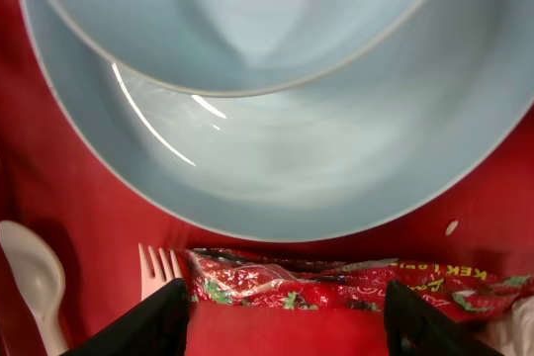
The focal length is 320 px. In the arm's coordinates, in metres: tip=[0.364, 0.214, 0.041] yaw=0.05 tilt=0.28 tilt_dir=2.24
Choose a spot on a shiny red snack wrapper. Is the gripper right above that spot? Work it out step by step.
Shiny red snack wrapper: pixel (239, 278)
Where the gripper would land: (298, 252)
Gap right in the image: about -0.028 m
Gap up in the image: about -0.023 m
Image right, in the arm's axes = (cos(yaw), sin(yaw)) = (cos(0.05), sin(0.05)) = (0.999, 0.050)
Image up, in the arm's axes = (-sin(yaw), cos(yaw)) = (-0.050, 0.999)
Move = gap right * image right + gap up * image up = -0.028 * (0.999, 0.050) + (-0.023) * (-0.050, 0.999) = (-0.027, -0.024) m
New position = tip + move = (0.364, 0.214) + (-0.027, -0.024) = (0.337, 0.190) m
Length of the move = sqrt((-0.027)^2 + (-0.024)^2) = 0.036 m
Lined up (within 0.02 m)? 0.036 >= 0.02, so no
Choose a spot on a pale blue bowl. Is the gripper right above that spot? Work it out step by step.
Pale blue bowl: pixel (215, 47)
Where the gripper would land: (298, 252)
Gap right in the image: about -0.037 m
Gap up in the image: about 0.078 m
Image right, in the arm's axes = (cos(yaw), sin(yaw)) = (cos(0.05), sin(0.05)) = (0.999, 0.050)
Image up, in the arm's axes = (-sin(yaw), cos(yaw)) = (-0.050, 0.999)
Move = gap right * image right + gap up * image up = -0.037 * (0.999, 0.050) + 0.078 * (-0.050, 0.999) = (-0.041, 0.076) m
New position = tip + move = (0.364, 0.214) + (-0.041, 0.076) = (0.323, 0.290) m
Length of the move = sqrt((-0.041)^2 + 0.076^2) = 0.086 m
Lined up (within 0.02 m)? 0.086 >= 0.02, so no
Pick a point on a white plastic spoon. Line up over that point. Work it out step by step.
White plastic spoon: pixel (33, 258)
Where the gripper would land: (298, 252)
Gap right in the image: about -0.137 m
Gap up in the image: about -0.021 m
Image right, in the arm's axes = (cos(yaw), sin(yaw)) = (cos(0.05), sin(0.05)) = (0.999, 0.050)
Image up, in the arm's axes = (-sin(yaw), cos(yaw)) = (-0.050, 0.999)
Move = gap right * image right + gap up * image up = -0.137 * (0.999, 0.050) + (-0.021) * (-0.050, 0.999) = (-0.136, -0.028) m
New position = tip + move = (0.364, 0.214) + (-0.136, -0.028) = (0.228, 0.186) m
Length of the move = sqrt((-0.136)^2 + (-0.028)^2) = 0.139 m
Already lined up (within 0.02 m)? 0.139 >= 0.02, so no
